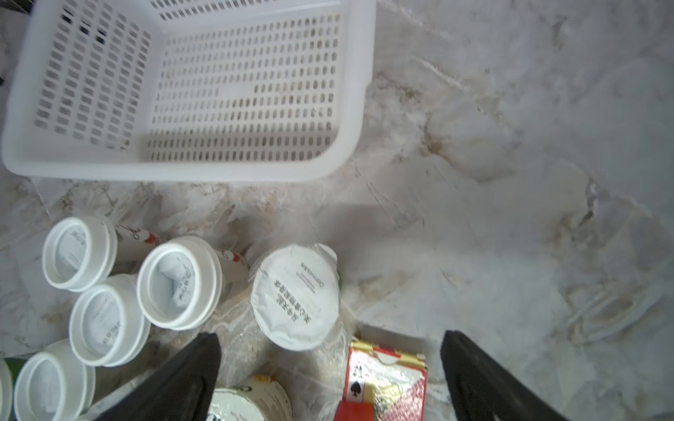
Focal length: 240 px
The distance from the camera to point (219, 307) is 27 cm.
The distance from the camera to point (425, 272) is 22 cm.
As the crow flies, point (556, 338) to point (219, 307) is 32 cm.
Seen from the camera, point (526, 214) lies at a depth of 21 cm.
Taking depth into account, point (425, 272) and point (526, 214) are 10 cm apart.
The z-distance from the camera to point (556, 338) is 19 cm.
From where the picture was taken, point (82, 335) is about 21 cm away.
Relative to the camera, point (561, 102) sits at a depth of 22 cm.
